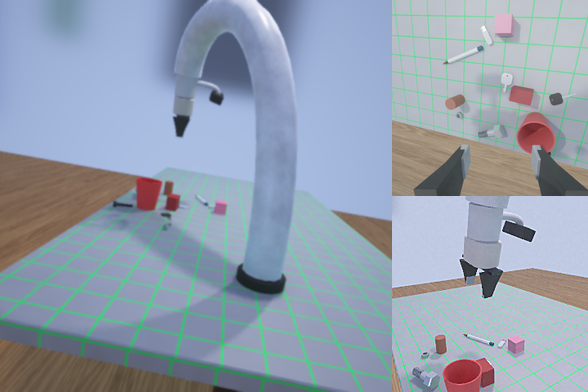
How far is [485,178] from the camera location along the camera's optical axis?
4.786 feet

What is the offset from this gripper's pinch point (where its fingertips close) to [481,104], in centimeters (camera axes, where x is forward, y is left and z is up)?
(25.3, 3.4, 3.2)

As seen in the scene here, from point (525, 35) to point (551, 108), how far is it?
183mm

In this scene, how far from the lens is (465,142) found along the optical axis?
55.97 inches

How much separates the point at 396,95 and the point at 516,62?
0.42 metres

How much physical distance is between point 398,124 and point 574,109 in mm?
1928

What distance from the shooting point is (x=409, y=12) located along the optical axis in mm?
376

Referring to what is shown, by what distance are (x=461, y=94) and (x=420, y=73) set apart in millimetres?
148

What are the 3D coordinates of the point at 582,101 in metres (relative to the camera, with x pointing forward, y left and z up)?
(0.285, -0.210, -0.007)

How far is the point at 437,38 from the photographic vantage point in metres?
0.37

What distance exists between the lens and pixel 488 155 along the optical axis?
4.485ft

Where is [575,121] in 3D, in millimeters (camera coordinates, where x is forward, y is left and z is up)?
(300, -206, -55)

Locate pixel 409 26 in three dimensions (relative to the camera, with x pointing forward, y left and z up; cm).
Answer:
(38.7, 22.5, 20.2)

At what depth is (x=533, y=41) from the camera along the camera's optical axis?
0.949 ft

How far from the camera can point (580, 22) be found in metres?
0.25

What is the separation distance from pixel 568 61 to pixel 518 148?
0.26 m

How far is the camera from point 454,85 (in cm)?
38.6

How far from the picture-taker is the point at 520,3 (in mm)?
280

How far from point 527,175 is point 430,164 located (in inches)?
46.34
